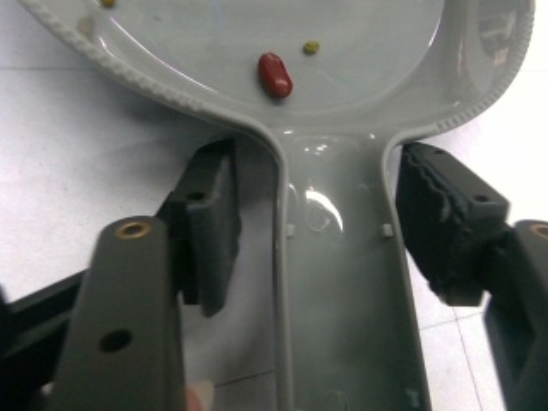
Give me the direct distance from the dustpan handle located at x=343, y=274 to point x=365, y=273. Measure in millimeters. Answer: Estimated: 5mm.
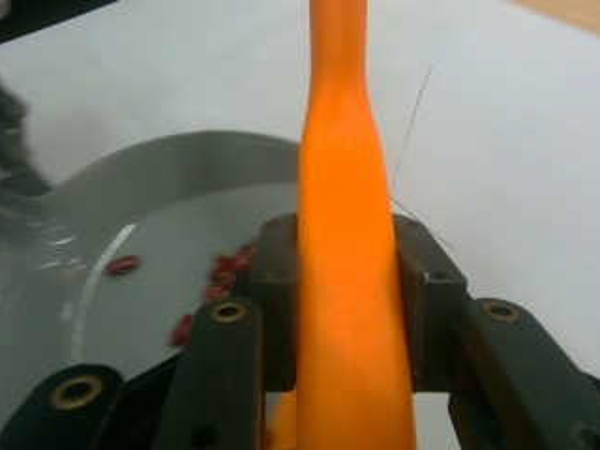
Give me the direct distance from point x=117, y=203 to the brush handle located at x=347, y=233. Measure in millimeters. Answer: Estimated: 169mm.
